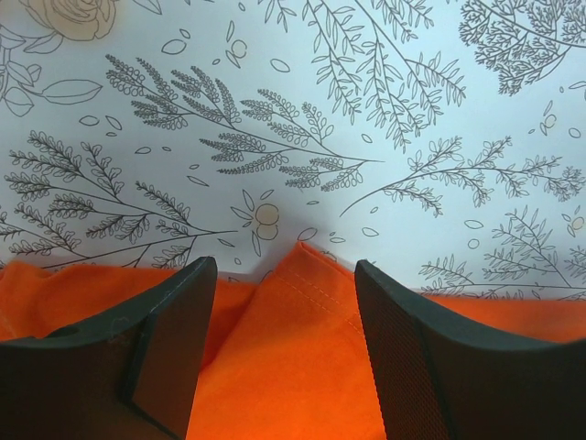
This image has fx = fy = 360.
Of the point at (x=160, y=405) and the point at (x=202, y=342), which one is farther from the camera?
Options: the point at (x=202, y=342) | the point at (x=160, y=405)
the point at (x=202, y=342)
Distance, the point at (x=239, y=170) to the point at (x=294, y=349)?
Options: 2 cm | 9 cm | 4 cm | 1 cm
9 cm
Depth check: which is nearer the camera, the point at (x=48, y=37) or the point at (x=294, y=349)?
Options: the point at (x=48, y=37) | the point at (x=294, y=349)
the point at (x=48, y=37)
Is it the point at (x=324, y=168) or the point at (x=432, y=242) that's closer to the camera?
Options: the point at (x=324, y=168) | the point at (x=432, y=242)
the point at (x=324, y=168)
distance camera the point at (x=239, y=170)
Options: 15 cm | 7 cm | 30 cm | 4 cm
15 cm
